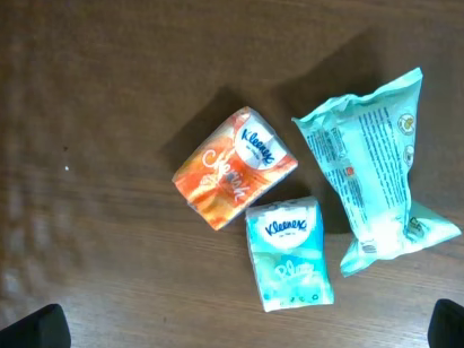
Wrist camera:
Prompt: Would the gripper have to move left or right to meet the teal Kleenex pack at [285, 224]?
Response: Measured against the claw, the teal Kleenex pack at [285, 224] lies right.

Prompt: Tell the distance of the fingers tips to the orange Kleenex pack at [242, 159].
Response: The orange Kleenex pack at [242, 159] lies roughly 16.6 cm from the fingertips.

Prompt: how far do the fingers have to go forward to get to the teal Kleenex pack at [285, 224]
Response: Looking down the gripper's axis, the fingertips are behind the teal Kleenex pack at [285, 224] by 14.6 cm.

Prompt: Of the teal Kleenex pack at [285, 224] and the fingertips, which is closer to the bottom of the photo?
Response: The fingertips are nearer the bottom of the photo than the teal Kleenex pack at [285, 224].

